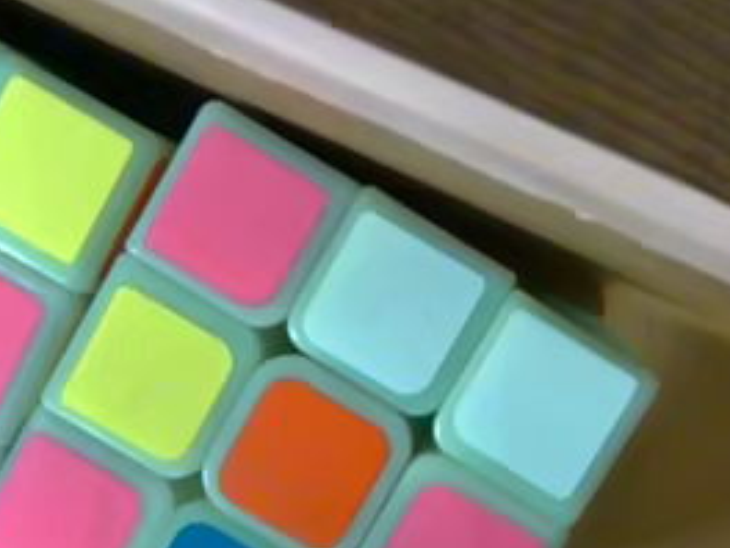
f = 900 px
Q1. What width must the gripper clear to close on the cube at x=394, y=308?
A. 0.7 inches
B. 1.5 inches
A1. A

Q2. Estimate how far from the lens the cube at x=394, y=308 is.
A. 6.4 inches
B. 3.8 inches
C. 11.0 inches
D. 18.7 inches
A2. B

